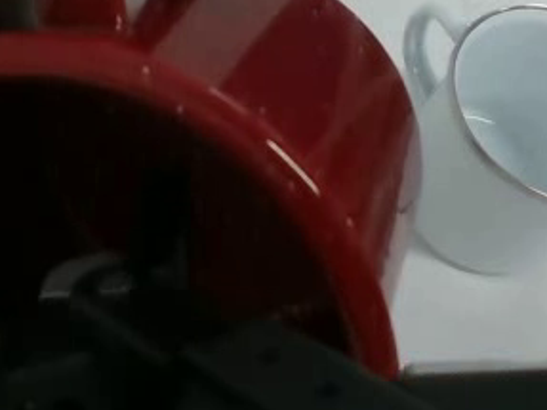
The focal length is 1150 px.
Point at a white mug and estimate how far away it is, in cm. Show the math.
Pixel: (542, 121)
Opposite edges: (535, 6), (535, 260)
Size in pixels = 260 - 6 = 254 px
Physical size ≈ 9.7 cm
Depth = focal length × physical size / size in pixels = 1150 × 9.7 / 254 = 43.9 cm
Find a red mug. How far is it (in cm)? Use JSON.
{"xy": [202, 79], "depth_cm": 15.5}
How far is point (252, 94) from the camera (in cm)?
15.9
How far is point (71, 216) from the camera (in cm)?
22.6
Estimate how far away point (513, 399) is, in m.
0.11
